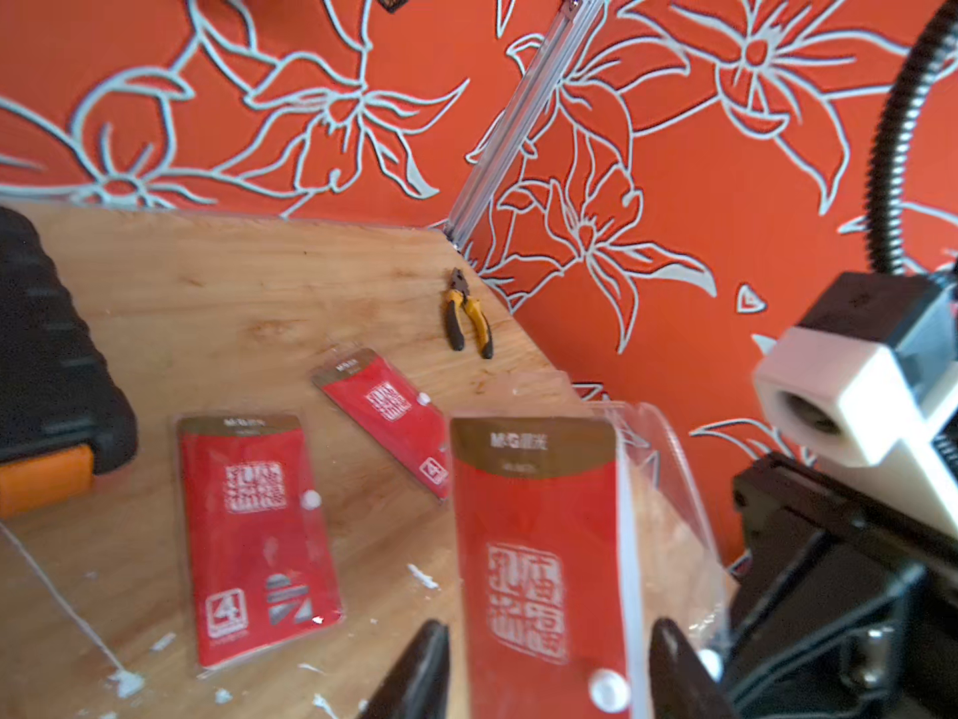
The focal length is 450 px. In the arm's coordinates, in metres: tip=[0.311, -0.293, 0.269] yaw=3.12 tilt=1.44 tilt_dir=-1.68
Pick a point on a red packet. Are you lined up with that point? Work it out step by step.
Red packet: at (266, 592)
Spot straight below the gripper: below the image
Offset right in the image ~ -0.054 m
Offset up in the image ~ 0.109 m
Image right, in the arm's axes = (cos(yaw), sin(yaw)) = (cos(3.12), sin(3.12)) = (-1.000, 0.022)
Image up, in the arm's axes = (-sin(yaw), cos(yaw)) = (-0.022, -1.000)
Move = offset right * image right + offset up * image up = -0.054 * (-1.000, 0.022) + 0.109 * (-0.022, -1.000) = (0.052, -0.110) m
New position = tip + move = (0.311, -0.293) + (0.052, -0.110) = (0.363, -0.403) m
Length of the move = sqrt(0.052**2 + (-0.110)**2) = 0.122 m
Lined up (within 0.02 m)? 0.122 >= 0.02, so no
